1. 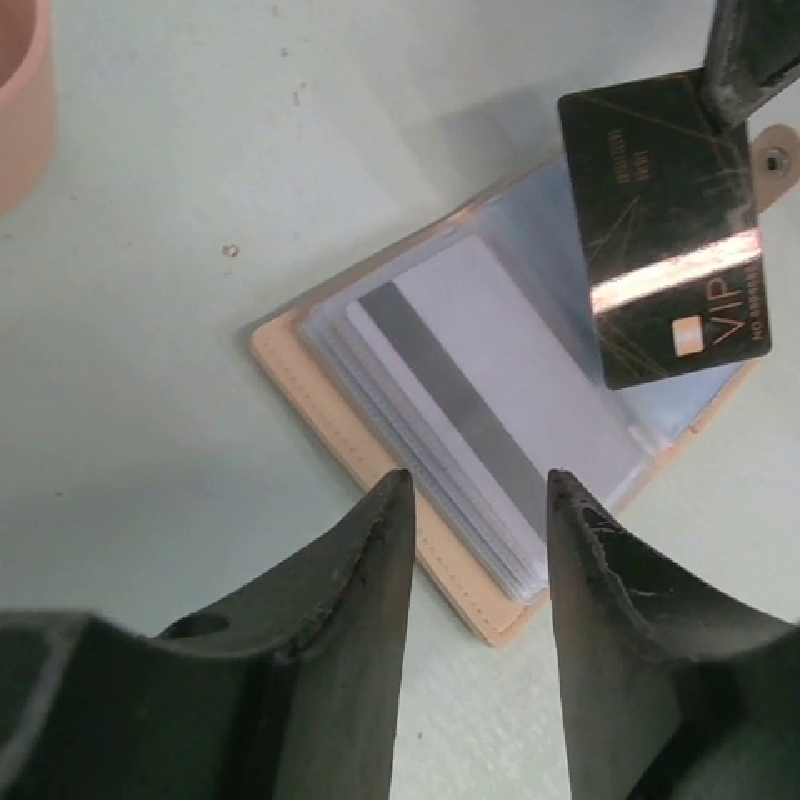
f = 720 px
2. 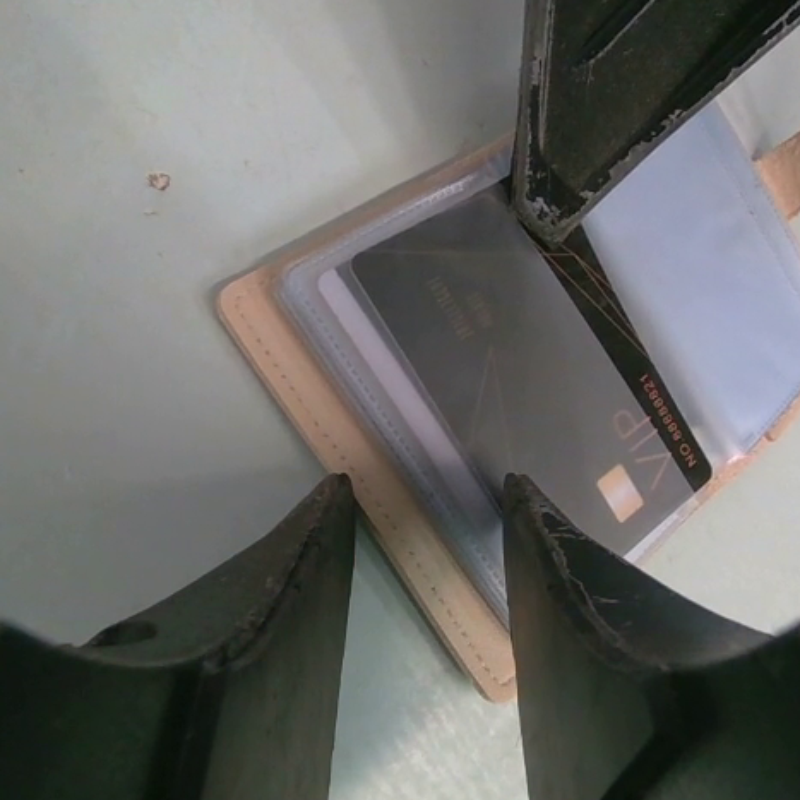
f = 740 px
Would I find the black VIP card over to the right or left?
right
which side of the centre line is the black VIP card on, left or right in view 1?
right
